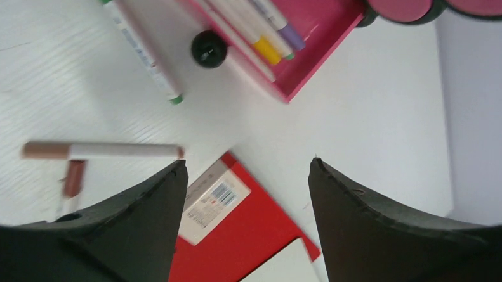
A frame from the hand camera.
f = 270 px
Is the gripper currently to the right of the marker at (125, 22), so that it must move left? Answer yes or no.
yes

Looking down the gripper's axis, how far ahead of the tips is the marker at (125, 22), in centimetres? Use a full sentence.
In the gripper's forward direction, the gap from the tips to the marker at (125, 22) measures 11.4 centimetres.

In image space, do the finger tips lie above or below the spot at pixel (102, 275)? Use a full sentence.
The finger tips appear above the spot at pixel (102, 275) in the picture.

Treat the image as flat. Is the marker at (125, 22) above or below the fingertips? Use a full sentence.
In the image, the marker at (125, 22) is above the fingertips.

